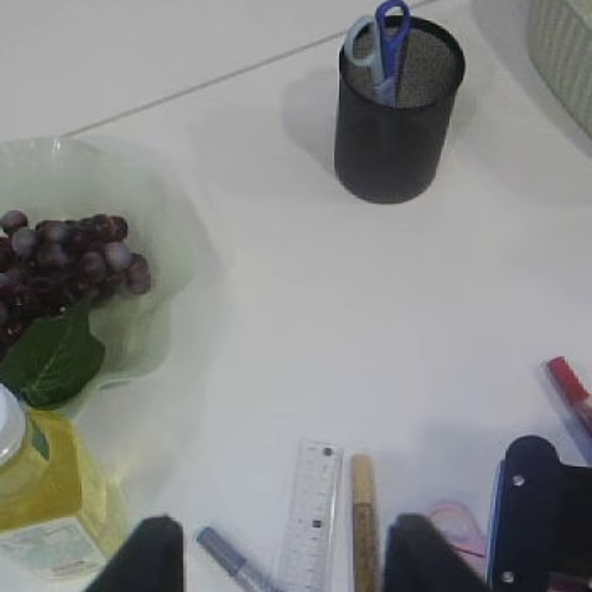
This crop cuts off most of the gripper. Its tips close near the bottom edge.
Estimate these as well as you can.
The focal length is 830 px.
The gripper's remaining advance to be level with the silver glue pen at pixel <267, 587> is 31.9 cm.
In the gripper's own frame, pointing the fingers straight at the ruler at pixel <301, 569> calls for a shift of 1.6 cm to the right and 23.5 cm down.
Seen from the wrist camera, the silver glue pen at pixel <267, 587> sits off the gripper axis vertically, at 24.0 cm down.
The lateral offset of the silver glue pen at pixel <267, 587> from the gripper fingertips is 0.5 cm to the left.
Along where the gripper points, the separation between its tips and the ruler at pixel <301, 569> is 33.0 cm.
